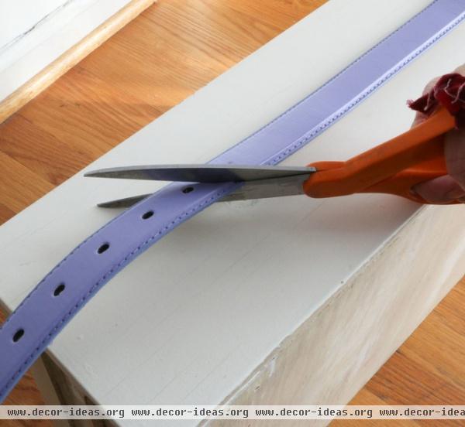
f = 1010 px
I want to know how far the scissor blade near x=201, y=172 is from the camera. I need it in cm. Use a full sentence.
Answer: Looking through the camera, the scissor blade near x=201, y=172 is about 45.2 centimetres away.
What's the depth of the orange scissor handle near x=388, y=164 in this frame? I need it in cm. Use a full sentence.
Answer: Looking through the camera, the orange scissor handle near x=388, y=164 is about 44.8 centimetres away.
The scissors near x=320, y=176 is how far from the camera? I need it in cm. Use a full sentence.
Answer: The distance from the camera to the scissors near x=320, y=176 is 46.3 centimetres.
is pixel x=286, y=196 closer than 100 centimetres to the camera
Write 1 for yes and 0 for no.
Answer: 1
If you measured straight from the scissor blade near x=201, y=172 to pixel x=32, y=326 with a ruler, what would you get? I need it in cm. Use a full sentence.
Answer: distance from the scissor blade near x=201, y=172 to pixel x=32, y=326 is roughly 10.1 centimetres
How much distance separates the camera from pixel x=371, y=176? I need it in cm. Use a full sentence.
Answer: Pixel x=371, y=176 appears at a camera distance of 45.5 centimetres.
